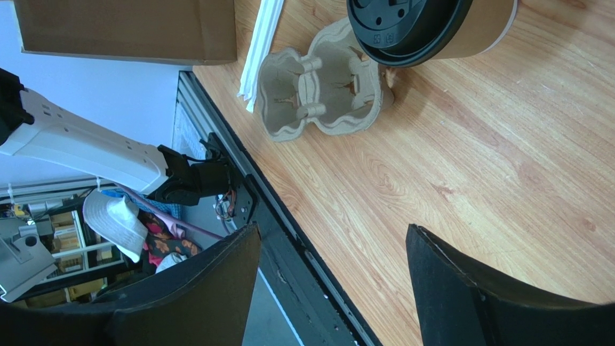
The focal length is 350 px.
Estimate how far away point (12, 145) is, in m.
0.36
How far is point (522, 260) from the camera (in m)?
0.27
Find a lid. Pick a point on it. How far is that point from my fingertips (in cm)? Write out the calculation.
Where the fingertips would meet: pixel (331, 230), depth ≈ 14.9 cm
Lid: pixel (405, 28), depth ≈ 19.3 cm
Forward = object depth − fingertip depth = 19.3 − 14.9 = 4.4 cm
Right of the fingertips ≈ 4.1 cm
Down from the fingertips ≈ -10.9 cm
Distance = √(forward² + right² + down²) = √(4.4² + 4.1² + (-10.9)²) = 12.4 cm
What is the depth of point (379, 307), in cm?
40.1
